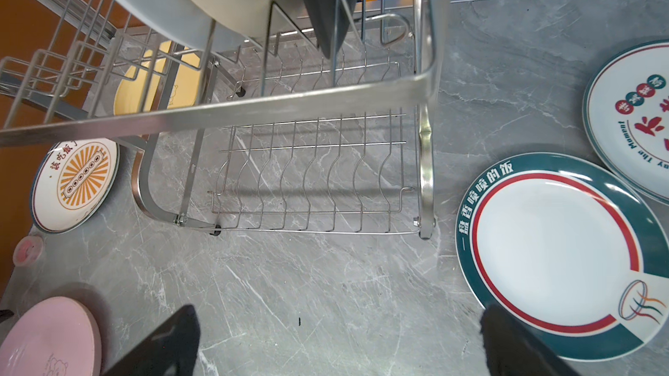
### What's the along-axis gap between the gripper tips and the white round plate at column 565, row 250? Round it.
0.18 m.

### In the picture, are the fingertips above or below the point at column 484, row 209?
Below.

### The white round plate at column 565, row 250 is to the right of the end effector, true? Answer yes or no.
Yes.

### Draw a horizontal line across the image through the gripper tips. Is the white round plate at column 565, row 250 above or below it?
Above.

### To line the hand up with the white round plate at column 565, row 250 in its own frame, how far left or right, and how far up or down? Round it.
0.26 m right, then 0.14 m down.

